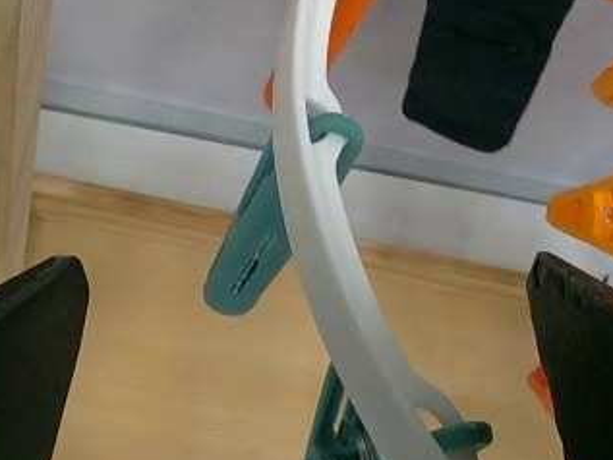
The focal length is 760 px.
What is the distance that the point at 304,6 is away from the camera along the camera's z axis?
0.16 meters

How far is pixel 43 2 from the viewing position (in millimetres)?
175

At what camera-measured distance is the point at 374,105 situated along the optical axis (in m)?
0.64

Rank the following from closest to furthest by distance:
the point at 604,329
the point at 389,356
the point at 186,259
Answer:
1. the point at 604,329
2. the point at 389,356
3. the point at 186,259

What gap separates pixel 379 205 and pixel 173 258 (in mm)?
196

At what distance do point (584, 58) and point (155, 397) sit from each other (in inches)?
15.95

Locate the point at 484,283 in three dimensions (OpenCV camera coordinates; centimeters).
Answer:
(14.6, 4.3, 62.8)

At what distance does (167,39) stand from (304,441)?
0.32 m

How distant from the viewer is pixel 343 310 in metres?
0.14

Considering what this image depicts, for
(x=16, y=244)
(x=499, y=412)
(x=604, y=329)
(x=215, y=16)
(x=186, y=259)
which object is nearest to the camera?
(x=604, y=329)

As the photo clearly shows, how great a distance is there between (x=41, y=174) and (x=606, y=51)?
1.385 feet

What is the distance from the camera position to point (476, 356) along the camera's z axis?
65.1cm

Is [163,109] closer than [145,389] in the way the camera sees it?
No

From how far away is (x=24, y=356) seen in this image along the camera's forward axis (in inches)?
4.77

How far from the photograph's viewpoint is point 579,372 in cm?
12.2

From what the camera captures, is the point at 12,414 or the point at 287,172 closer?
the point at 12,414

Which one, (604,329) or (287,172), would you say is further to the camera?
(287,172)

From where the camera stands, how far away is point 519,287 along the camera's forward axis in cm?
63.6

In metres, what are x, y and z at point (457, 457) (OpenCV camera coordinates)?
(0.025, 0.037, 0.127)

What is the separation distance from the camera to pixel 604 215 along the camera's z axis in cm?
23.5

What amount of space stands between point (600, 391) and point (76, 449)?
18.35 inches

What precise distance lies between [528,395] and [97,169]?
40.7cm

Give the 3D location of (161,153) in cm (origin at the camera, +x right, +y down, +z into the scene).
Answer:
(-12.0, -6.4, 62.1)
